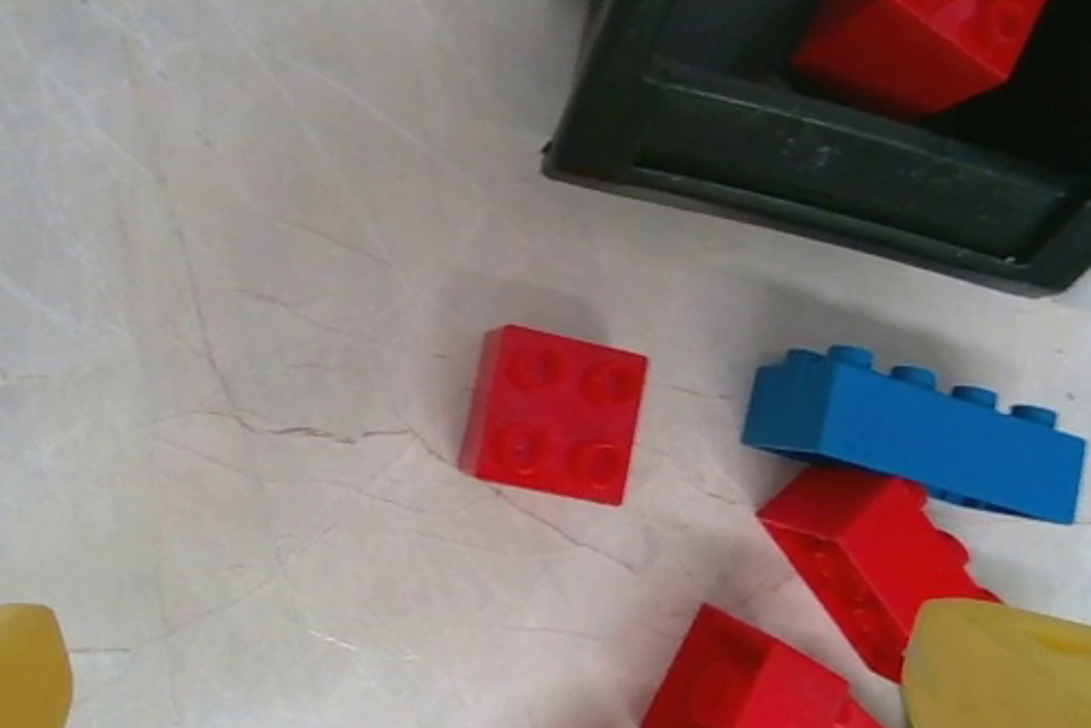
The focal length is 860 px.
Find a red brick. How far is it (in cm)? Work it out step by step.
Position in the image: (553, 413)
Opposite edges: (539, 490), (570, 337)
Span in the image = √((570 - 539)² + (490 - 337)²) = 156 px
Physical span ≈ 3.1 cm
Depth = focal length × physical span / span in the image = 860 × 3.1 / 156 = 17.1 cm
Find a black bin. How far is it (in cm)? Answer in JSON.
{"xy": [820, 169], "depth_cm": 17.6}
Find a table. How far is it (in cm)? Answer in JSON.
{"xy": [119, 126], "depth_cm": 17.8}
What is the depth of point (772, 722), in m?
0.166
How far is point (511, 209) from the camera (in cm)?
19.4
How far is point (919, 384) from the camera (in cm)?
17.9
